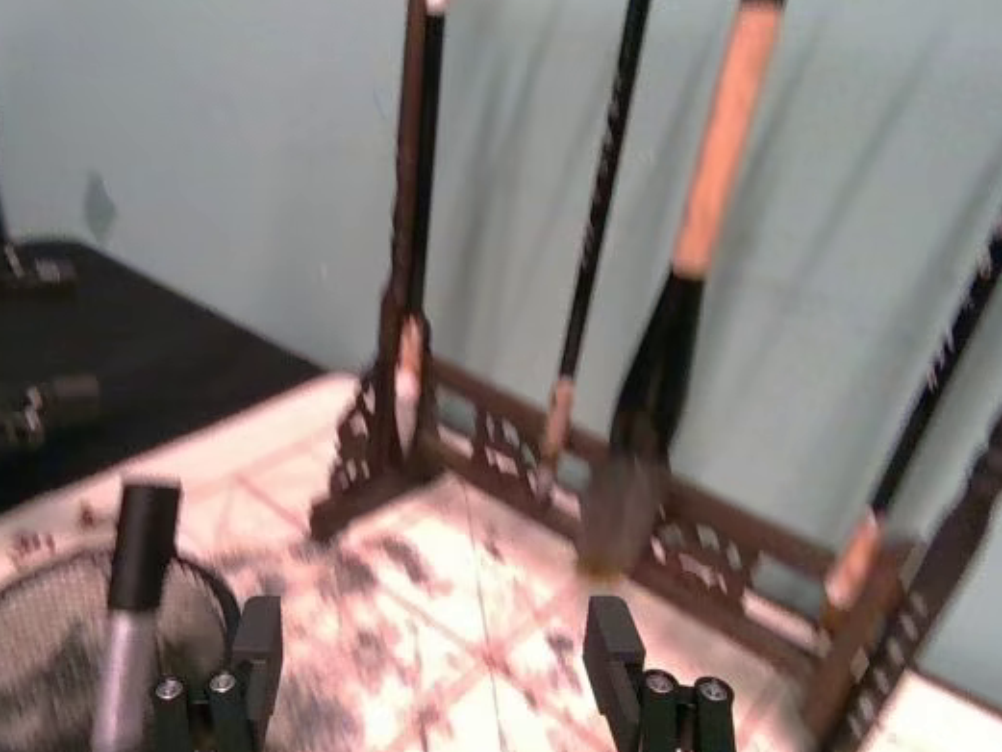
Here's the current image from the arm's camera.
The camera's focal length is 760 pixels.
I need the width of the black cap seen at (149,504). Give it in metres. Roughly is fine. ~0.02 m
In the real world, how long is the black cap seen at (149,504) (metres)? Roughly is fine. ~0.04 m
